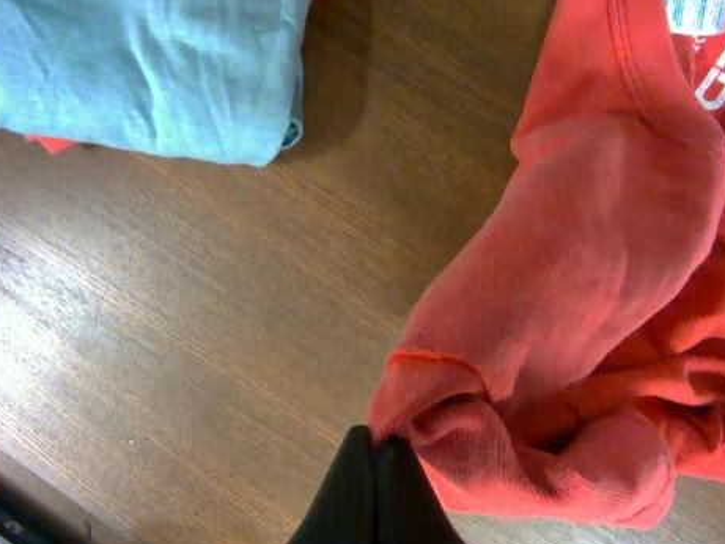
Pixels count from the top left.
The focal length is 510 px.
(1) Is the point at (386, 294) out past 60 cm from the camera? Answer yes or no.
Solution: No.
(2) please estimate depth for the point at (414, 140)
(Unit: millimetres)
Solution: It's roughly 257 mm from the lens.
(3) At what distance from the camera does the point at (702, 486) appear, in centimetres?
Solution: 25.3 cm or so.
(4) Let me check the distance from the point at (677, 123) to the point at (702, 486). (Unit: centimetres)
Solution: 18.4 cm or so.
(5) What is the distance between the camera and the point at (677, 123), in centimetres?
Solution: Looks like 20.4 cm.
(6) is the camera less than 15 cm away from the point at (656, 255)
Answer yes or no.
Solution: No.
